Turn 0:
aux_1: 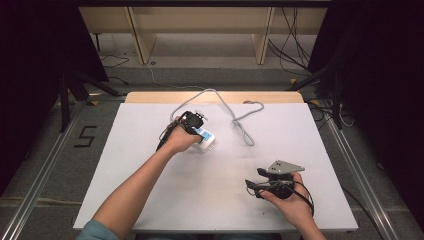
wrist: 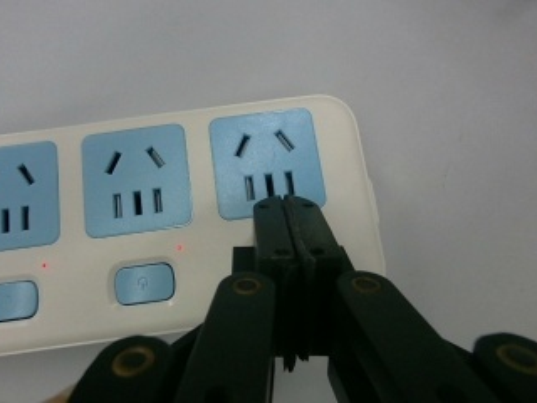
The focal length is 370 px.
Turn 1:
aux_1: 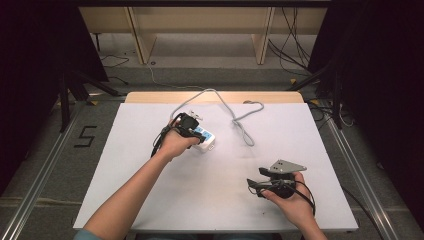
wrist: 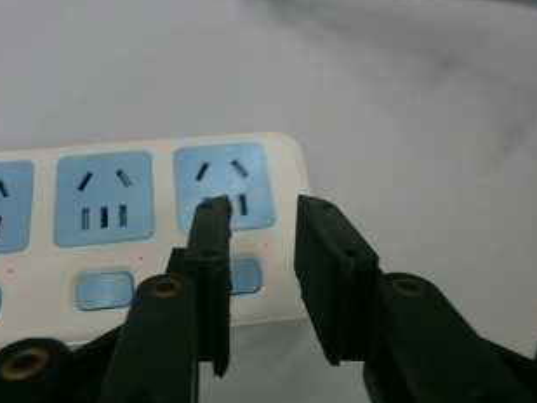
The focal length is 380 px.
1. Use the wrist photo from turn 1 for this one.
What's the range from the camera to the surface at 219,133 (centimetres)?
18.1
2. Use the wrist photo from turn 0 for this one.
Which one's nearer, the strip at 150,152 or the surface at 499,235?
strip at 150,152
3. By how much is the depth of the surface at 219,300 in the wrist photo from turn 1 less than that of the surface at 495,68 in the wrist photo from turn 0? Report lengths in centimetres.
8.8
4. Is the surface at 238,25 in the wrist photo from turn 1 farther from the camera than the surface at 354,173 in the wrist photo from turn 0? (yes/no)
Yes.
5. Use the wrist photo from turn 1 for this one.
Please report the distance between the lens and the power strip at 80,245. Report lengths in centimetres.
12.2
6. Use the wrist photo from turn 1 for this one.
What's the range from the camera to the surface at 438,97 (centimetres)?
20.8
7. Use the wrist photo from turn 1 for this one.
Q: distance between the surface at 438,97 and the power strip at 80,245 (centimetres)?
18.9
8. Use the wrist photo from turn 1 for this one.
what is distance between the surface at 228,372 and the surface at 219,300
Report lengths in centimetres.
8.2
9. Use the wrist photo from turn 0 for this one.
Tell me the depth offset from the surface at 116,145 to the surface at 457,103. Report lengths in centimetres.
4.2
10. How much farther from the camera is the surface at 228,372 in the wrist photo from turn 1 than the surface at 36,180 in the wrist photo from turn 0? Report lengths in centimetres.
2.9
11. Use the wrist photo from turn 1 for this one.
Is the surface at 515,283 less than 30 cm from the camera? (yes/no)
Yes.
